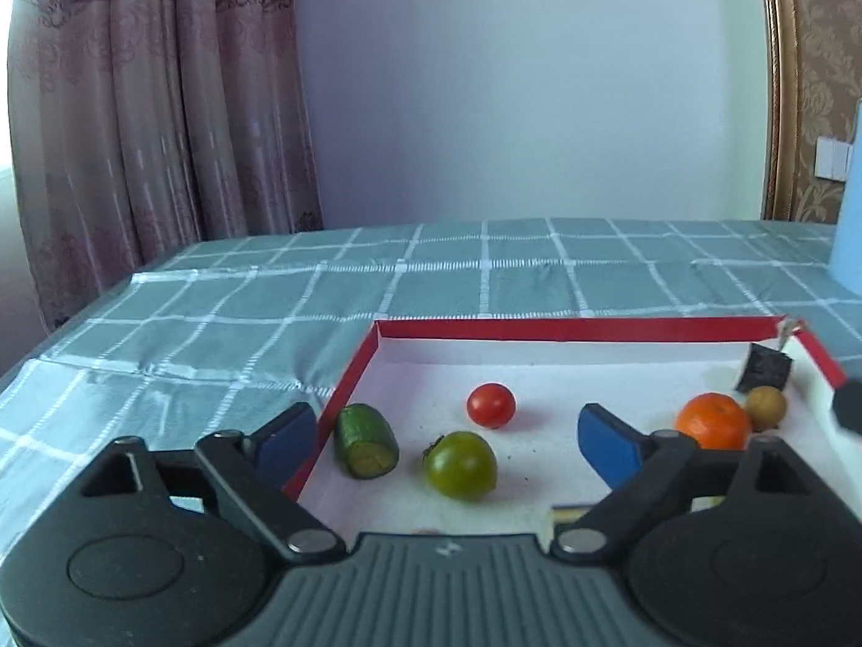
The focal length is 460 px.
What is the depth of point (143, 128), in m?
0.714
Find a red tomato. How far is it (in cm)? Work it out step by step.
Pixel: (490, 405)
Opposite edges: (470, 394), (513, 416)
Size in the image = sqrt((513 - 470)^2 + (416 - 394)^2) = 48 px
Actual size: about 2.8 cm
Distance from the camera = focal length * actual size / size in the image = 460 * 2.8 / 48 = 26.8 cm
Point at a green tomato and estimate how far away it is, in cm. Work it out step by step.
Pixel: (461, 465)
Opposite edges: (422, 465), (497, 465)
Size in the image = 497 - 422 = 75 px
Actual size: about 3.7 cm
Distance from the camera = focal length * actual size / size in the image = 460 * 3.7 / 75 = 22.7 cm
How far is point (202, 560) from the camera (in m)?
0.051
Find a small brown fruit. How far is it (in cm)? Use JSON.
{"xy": [765, 407], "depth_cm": 22.5}
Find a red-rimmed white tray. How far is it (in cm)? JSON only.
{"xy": [573, 328], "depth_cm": 31.1}
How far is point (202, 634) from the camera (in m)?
0.038
